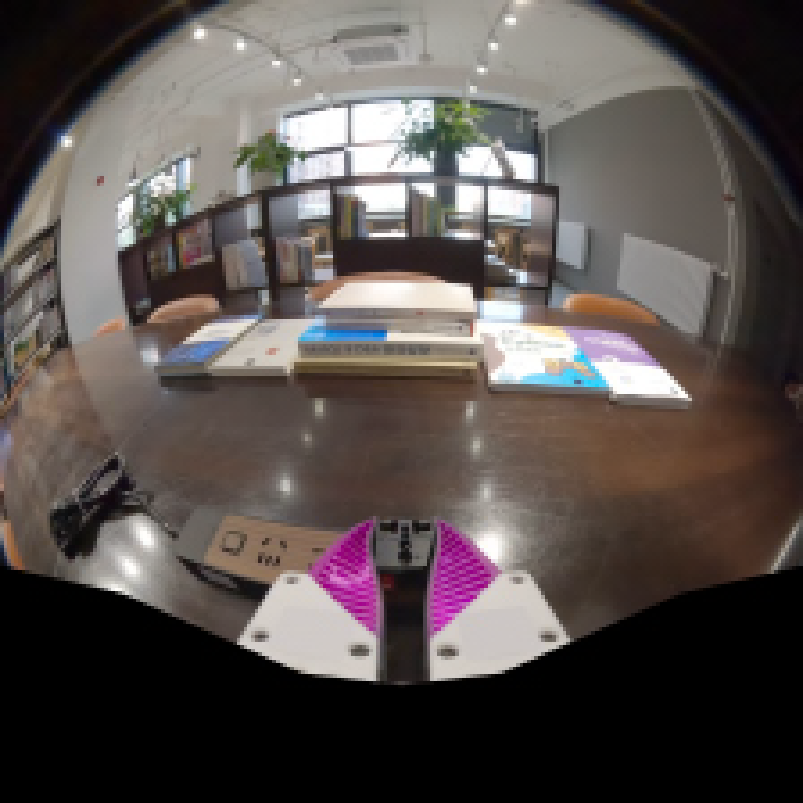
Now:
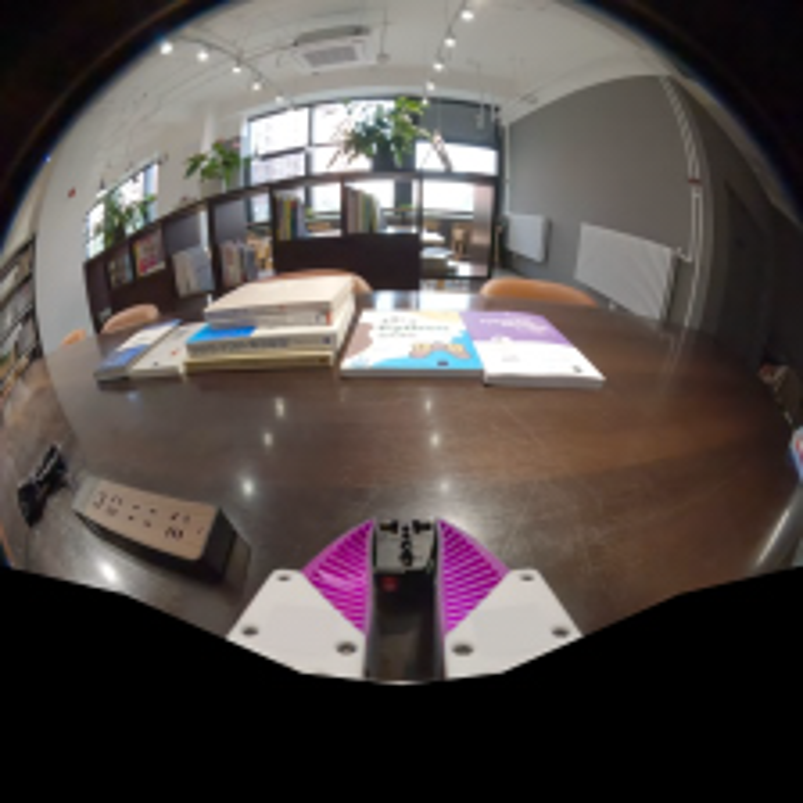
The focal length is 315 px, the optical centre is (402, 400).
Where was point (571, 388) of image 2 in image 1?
[670, 409]
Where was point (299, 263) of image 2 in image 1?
[361, 263]
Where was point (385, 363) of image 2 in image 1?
[529, 379]
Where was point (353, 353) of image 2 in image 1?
[493, 366]
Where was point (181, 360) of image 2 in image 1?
[288, 359]
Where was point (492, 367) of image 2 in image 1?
[616, 387]
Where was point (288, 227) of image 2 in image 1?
[349, 226]
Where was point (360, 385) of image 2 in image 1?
[511, 400]
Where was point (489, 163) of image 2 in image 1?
[529, 167]
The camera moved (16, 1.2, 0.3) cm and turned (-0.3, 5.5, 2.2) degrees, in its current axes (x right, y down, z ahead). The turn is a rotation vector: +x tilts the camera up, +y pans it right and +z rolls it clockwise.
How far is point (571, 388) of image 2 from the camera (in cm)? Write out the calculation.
In image 1: (670, 409)
Lens distortion: too large to triangulate
Depth by eye ≈ 40.5 cm
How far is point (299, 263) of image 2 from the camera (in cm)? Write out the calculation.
In image 1: (361, 263)
Lens distortion: too large to triangulate
Depth by eye ≈ 148.1 cm
